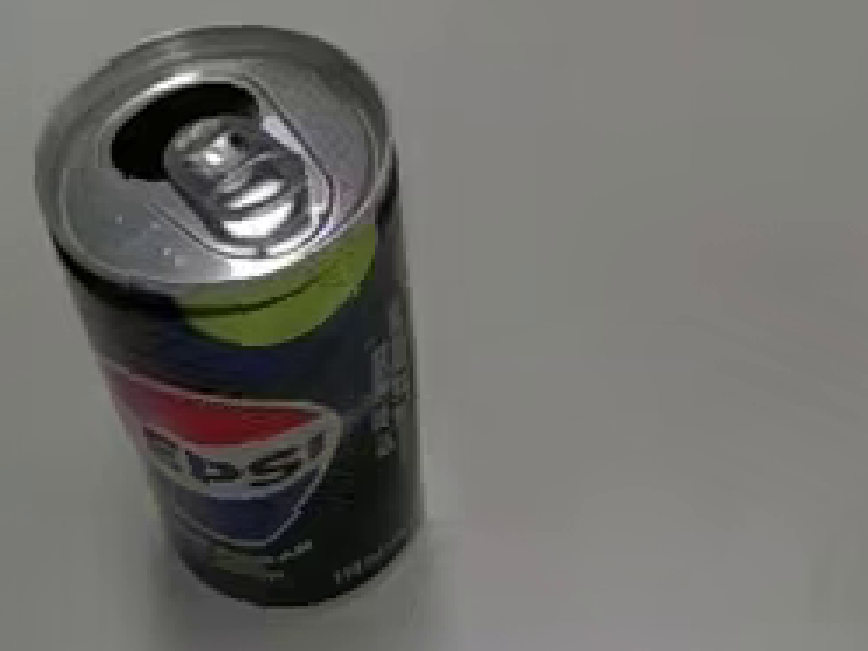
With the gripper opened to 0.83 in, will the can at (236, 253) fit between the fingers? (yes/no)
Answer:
no
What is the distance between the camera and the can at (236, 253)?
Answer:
Somewhere near 7.3 in.
